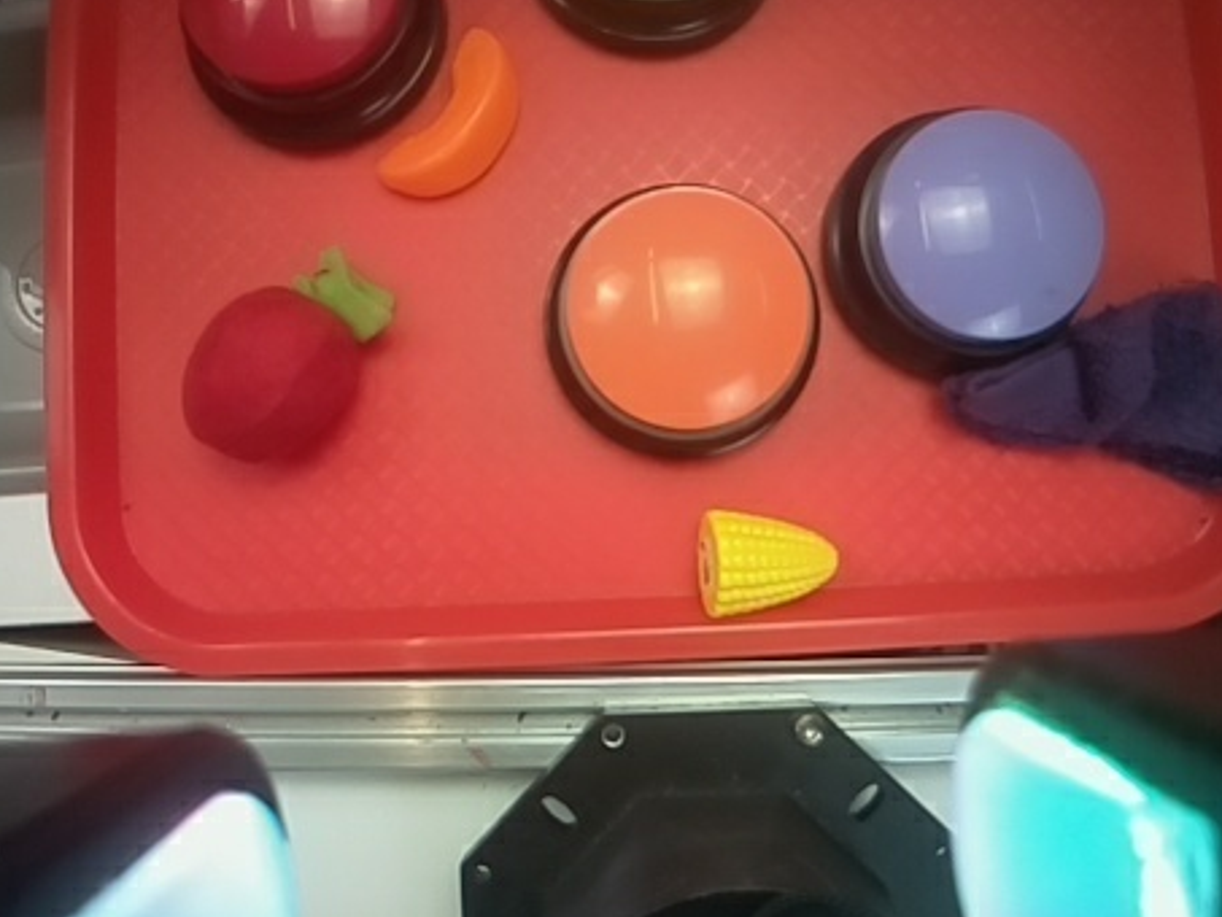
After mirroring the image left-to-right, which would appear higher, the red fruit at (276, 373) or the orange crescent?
The orange crescent
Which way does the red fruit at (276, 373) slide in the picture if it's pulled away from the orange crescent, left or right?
Left
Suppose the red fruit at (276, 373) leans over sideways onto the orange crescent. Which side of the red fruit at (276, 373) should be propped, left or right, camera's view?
Right
